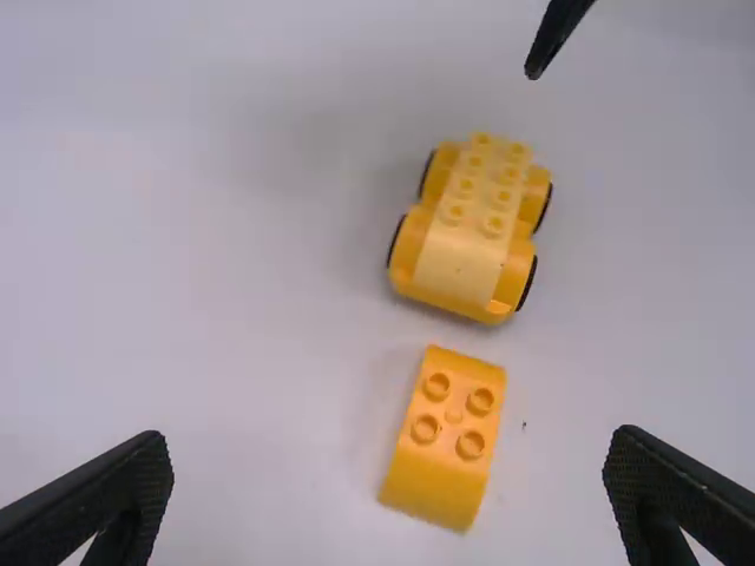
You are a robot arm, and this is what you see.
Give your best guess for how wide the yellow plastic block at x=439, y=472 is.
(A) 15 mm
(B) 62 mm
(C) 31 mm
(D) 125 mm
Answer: C
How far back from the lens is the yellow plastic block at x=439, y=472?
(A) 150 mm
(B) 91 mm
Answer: A
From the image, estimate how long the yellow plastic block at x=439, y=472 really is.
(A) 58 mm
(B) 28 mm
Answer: A
